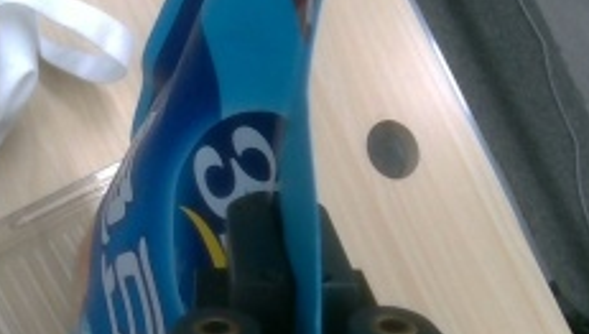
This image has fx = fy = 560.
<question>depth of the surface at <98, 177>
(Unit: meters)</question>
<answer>0.362</answer>
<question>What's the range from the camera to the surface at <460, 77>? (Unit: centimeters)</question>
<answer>143.9</answer>
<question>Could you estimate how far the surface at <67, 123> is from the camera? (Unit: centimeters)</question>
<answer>36.2</answer>
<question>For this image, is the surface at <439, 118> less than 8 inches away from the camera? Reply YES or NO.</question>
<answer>NO</answer>
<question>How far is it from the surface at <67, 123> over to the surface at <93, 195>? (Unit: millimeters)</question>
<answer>52</answer>
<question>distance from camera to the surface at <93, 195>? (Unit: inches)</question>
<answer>14.1</answer>
